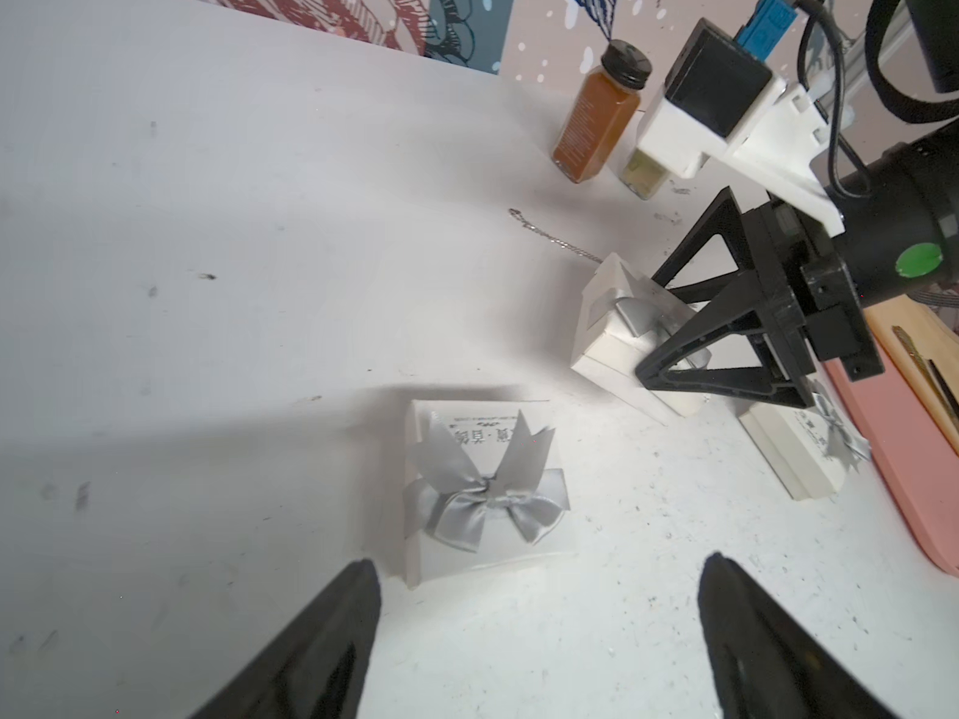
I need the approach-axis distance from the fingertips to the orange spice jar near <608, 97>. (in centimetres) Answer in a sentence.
Looking down the gripper's axis, the fingertips are behind the orange spice jar near <608, 97> by 33.5 centimetres.
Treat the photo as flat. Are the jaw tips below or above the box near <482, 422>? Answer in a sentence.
The jaw tips appear below the box near <482, 422> in the photo.
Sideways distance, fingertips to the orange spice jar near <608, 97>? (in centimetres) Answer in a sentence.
The left/right displacement of the orange spice jar near <608, 97> relative to the tool tip is 5.9 centimetres right.
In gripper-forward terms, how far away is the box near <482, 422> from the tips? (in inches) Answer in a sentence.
The along-axis distance from the fingertips to the box near <482, 422> works out to 4.1 inches.
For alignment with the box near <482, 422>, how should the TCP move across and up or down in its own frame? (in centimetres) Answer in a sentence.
To center the box near <482, 422> on the tool axis, the gripper moves 2.8 centimetres left and 3.7 centimetres down.
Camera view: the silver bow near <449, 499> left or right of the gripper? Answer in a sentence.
Relative to the end effector, the silver bow near <449, 499> falls on the left.
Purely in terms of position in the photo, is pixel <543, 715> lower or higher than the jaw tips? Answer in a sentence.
Pixel <543, 715> is lower in the photo.
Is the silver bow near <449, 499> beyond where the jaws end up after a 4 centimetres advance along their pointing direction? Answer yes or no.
Yes.
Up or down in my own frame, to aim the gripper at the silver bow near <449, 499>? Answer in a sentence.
To aim directly at the silver bow near <449, 499>, the end effector must shift, in its own frame, down.
